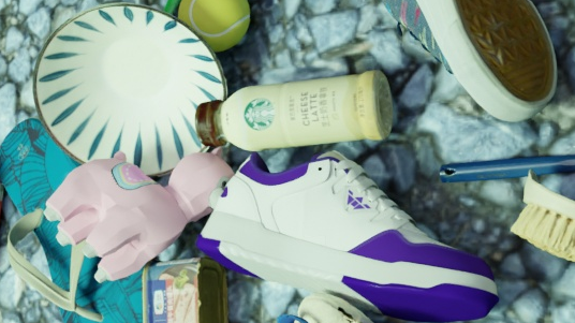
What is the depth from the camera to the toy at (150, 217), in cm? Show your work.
Opposite edges: (95, 278), (230, 167)
Real size parallel to the image plane ≈ 15.6 cm
Size in the image = √((230 − 95)² + (278 − 167)²) = 175 px
Focal length ≈ 980 px
Depth = focal length × real size / size in the image = 980 × 15.6 / 175 = 87.4 cm
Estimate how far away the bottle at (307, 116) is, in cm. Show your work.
Opposite edges: (196, 122), (393, 103)
Real size parallel to the image plane ≈ 16.7 cm
Size in the image = √((393 − 196)² + (122 − 103)²) = 198 px
Depth = focal length × real size / size in the image = 980 × 16.7 / 198 = 82.7 cm
